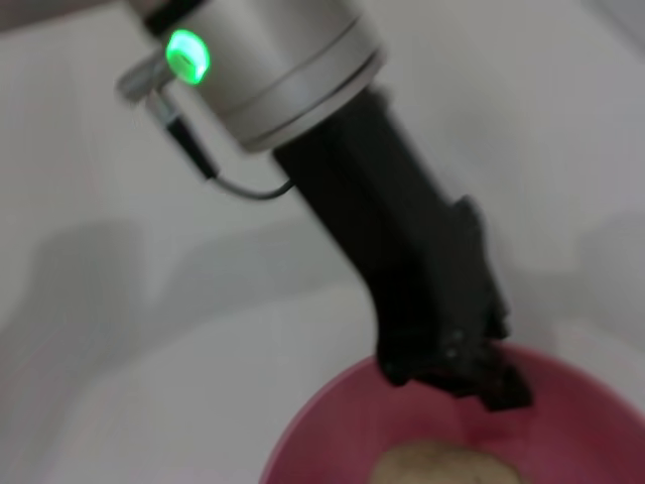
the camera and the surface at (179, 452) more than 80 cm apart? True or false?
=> False
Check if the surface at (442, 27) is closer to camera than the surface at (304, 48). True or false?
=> False
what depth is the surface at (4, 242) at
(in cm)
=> 41.8
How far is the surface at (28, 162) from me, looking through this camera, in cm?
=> 46.0
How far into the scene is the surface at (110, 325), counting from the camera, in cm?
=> 37.6
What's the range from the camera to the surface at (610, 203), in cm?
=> 39.2
